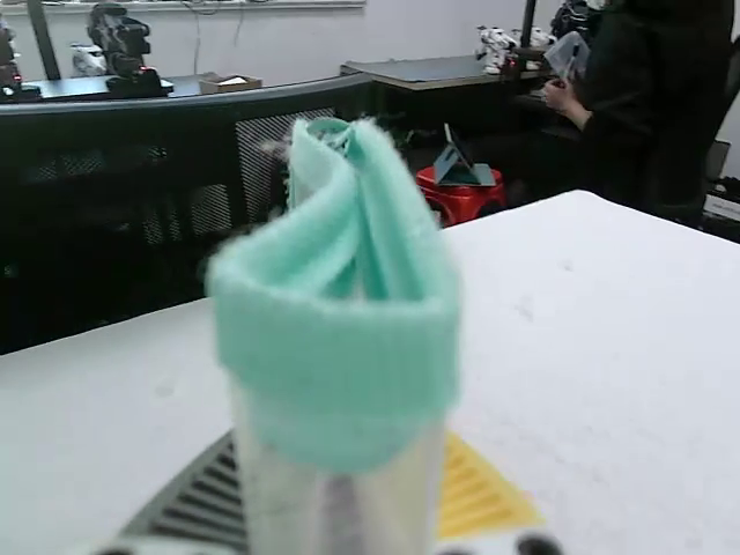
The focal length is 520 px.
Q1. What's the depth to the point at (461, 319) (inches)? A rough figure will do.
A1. 18 inches

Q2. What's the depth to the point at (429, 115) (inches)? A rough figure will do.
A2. 82 inches

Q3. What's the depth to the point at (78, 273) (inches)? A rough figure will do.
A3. 23 inches

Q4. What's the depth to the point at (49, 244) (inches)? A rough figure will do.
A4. 22 inches

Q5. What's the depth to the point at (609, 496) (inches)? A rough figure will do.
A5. 12 inches

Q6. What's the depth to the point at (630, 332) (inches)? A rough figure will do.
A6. 18 inches

